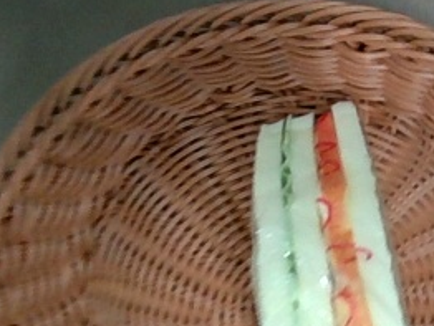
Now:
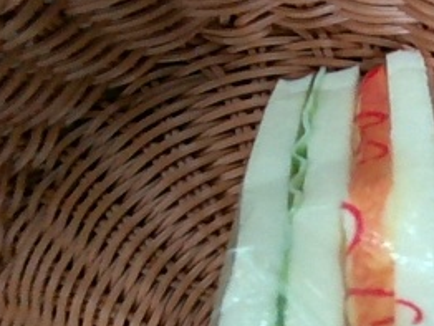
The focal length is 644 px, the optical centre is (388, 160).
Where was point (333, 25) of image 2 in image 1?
[295, 86]
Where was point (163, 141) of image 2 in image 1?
[190, 168]
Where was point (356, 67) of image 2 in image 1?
[312, 112]
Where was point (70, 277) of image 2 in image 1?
[136, 259]
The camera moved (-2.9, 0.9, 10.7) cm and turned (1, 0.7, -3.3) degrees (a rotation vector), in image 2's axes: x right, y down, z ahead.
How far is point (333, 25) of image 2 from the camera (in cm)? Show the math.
In image 1: (295, 86)
Lens distortion: small
Without the rotation = (295, 86) rotated by (-1, -0.7, 3.3) degrees = (291, 92)
Shift in y = 92 - 25 = 67 px
Pixels from centre = 92 - 160 = -68 px
Depth = (focal length · move down - pixels from centre · move ahead) / shift = (644 · 0.9 - (-68) · 10.7) / 67 = (579.6 - (-727.6)) / 67 = 1307.2 / 67 = 19.5 cm
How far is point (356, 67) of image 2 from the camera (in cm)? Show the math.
In image 1: (312, 112)
Lens distortion: small
Without the rotation = (312, 112) rotated by (-1, -0.7, 3.3) degrees = (307, 119)
Shift in y = 119 - 67 = 52 px
Pixels from centre = 119 - 160 = -41 px
Depth = (focal length · move down - pixels from centre · move ahead) / shift = (644 · 0.9 - (-41) · 10.7) / 52 = (579.6 - (-438.7)) / 52 = 1018.3 / 52 = 19.6 cm
